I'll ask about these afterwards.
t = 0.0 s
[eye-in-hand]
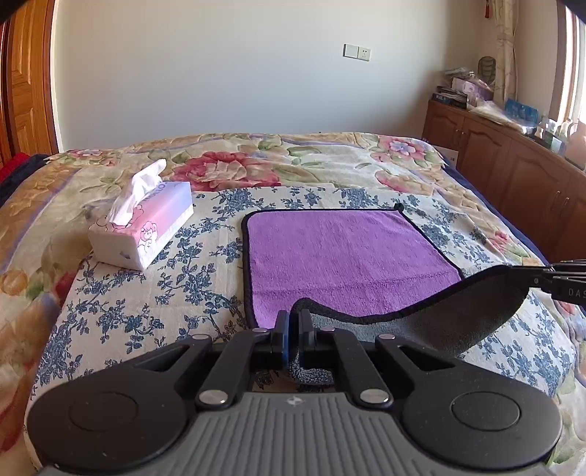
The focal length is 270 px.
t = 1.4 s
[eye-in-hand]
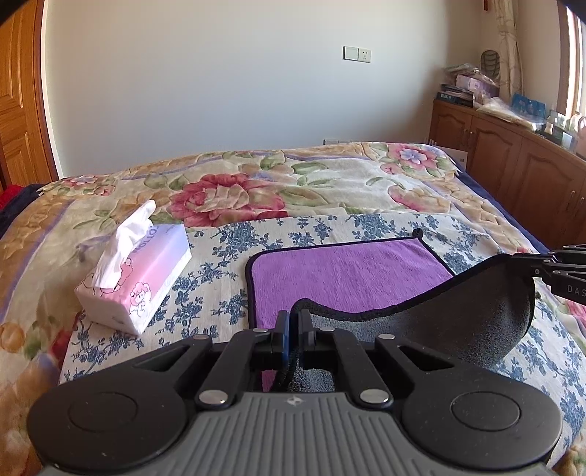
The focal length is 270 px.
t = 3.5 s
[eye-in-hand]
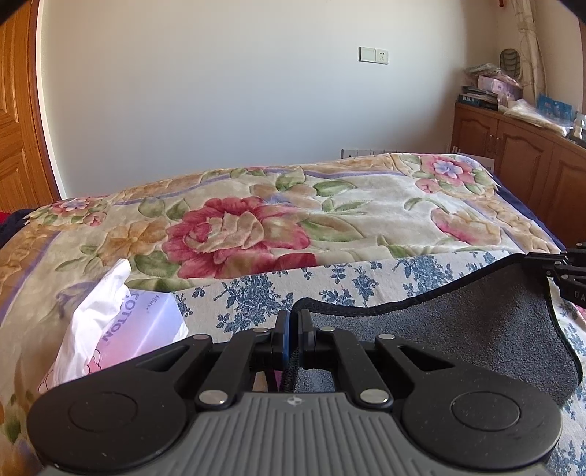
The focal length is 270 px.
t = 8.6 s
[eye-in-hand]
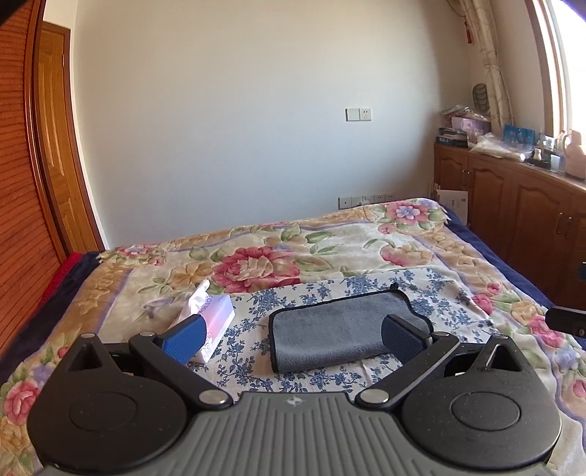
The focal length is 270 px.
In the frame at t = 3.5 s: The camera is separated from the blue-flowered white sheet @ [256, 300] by 0.318 meters.
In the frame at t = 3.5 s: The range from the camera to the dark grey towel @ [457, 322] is 0.198 meters.
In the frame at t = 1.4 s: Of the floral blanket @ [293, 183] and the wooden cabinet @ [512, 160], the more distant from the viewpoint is the wooden cabinet.
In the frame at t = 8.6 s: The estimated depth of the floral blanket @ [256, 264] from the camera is 0.848 meters.
